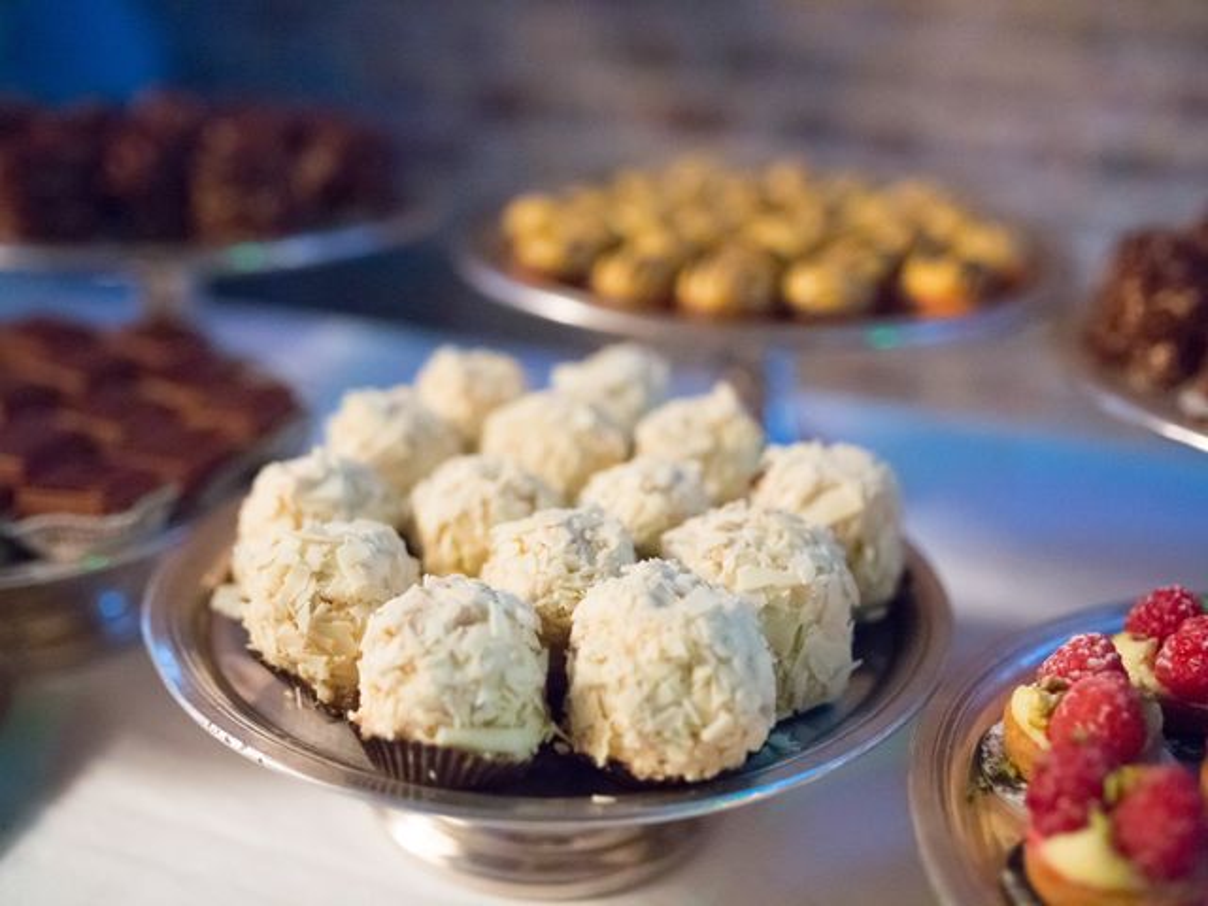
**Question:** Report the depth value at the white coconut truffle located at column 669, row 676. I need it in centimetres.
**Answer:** 48.9 cm

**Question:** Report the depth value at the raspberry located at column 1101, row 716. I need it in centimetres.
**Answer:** 48.4 cm

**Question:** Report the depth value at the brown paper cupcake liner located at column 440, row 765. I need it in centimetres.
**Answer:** 49.0 cm

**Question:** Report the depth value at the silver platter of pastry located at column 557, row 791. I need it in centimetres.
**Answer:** 50.1 cm

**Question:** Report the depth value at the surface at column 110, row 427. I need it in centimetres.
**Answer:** 71.1 cm

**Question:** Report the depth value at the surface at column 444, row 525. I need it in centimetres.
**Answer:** 56.9 cm

